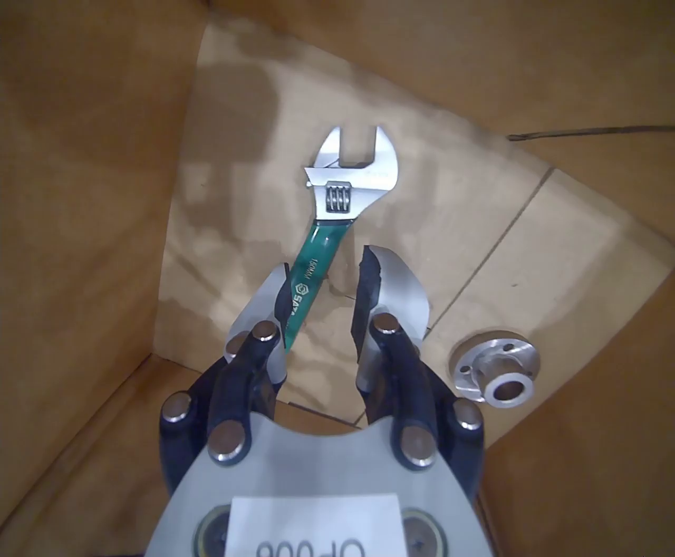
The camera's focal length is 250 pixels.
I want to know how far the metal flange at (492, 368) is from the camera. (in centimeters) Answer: 15.2
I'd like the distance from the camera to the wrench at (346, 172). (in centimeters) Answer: 11.9
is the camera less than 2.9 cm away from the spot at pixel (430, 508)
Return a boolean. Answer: False
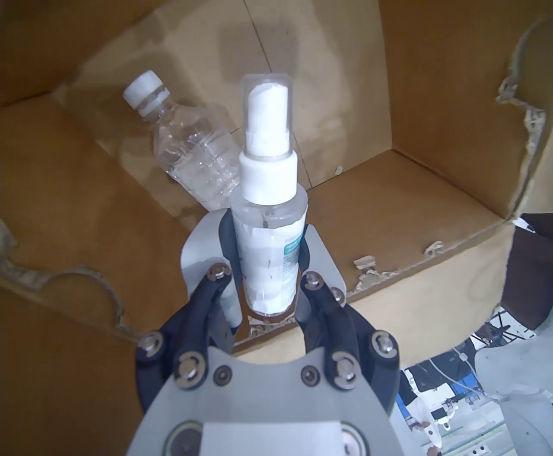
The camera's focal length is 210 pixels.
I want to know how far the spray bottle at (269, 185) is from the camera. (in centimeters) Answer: 8.8
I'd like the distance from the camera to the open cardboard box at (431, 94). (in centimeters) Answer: 18.0
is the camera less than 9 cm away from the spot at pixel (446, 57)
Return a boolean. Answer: False
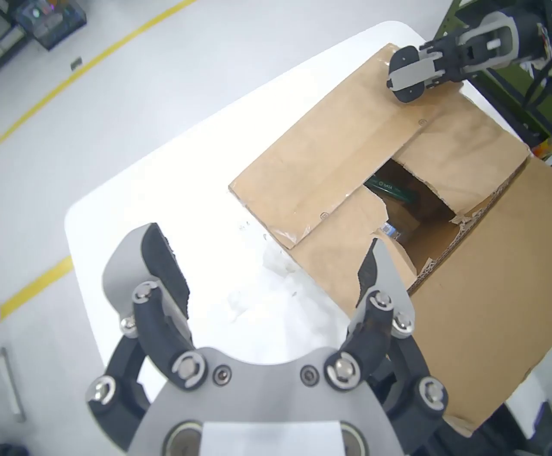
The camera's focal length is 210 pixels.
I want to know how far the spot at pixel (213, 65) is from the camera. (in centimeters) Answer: 131.1
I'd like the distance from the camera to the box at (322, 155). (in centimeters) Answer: 25.2
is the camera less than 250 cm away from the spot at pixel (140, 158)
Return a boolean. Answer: True
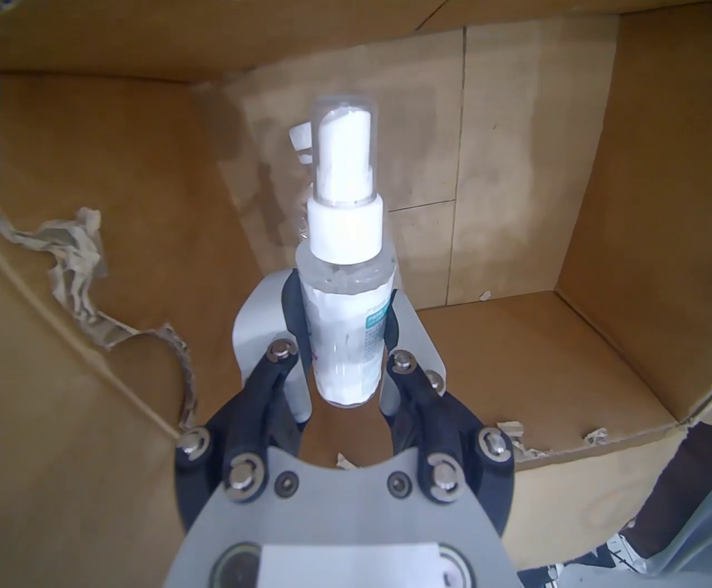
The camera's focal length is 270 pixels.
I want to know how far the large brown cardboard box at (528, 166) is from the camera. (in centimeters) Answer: 19.9
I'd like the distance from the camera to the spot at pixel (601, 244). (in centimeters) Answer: 21.2
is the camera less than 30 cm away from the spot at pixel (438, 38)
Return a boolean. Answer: True
